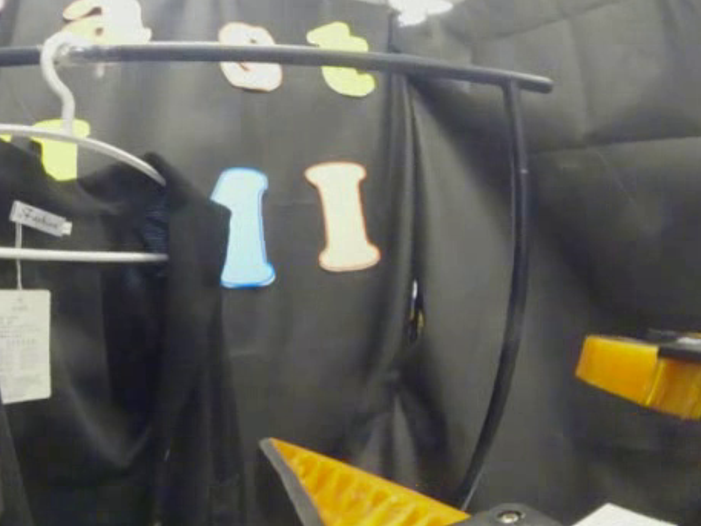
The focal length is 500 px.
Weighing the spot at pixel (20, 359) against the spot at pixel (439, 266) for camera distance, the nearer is the spot at pixel (20, 359).
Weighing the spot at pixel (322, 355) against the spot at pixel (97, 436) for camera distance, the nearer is the spot at pixel (97, 436).
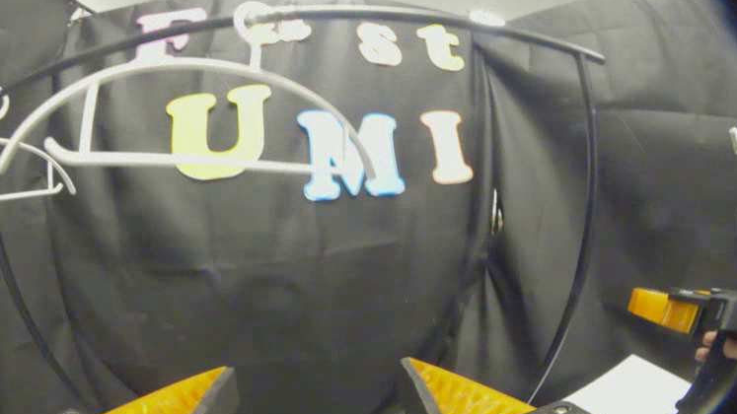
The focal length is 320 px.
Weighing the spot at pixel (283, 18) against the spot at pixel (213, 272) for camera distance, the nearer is the spot at pixel (283, 18).
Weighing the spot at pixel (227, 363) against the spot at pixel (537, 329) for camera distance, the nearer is the spot at pixel (227, 363).
